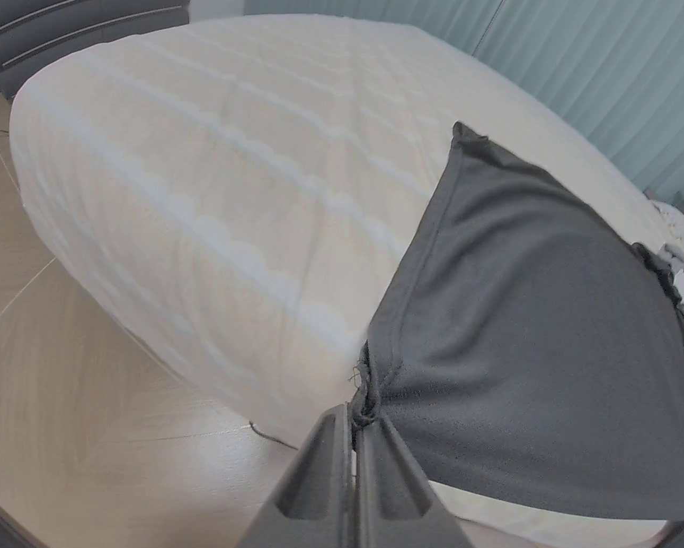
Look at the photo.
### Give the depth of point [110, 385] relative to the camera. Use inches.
about 16.2 inches

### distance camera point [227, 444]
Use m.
about 0.432 metres

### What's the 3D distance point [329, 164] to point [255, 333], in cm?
about 14.0 centimetres

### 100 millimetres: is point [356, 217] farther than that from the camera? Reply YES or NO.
YES

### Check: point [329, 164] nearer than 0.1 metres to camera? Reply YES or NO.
NO

